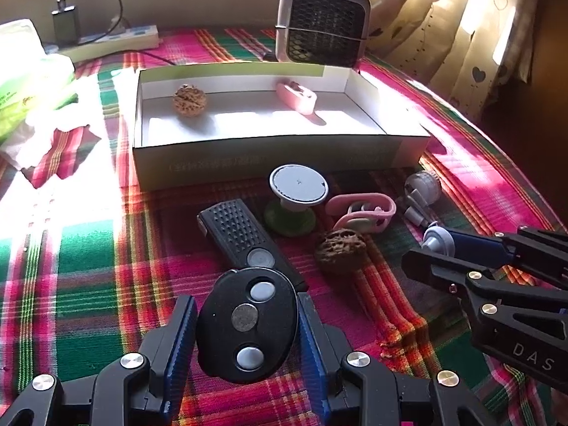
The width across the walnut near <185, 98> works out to 29 mm.
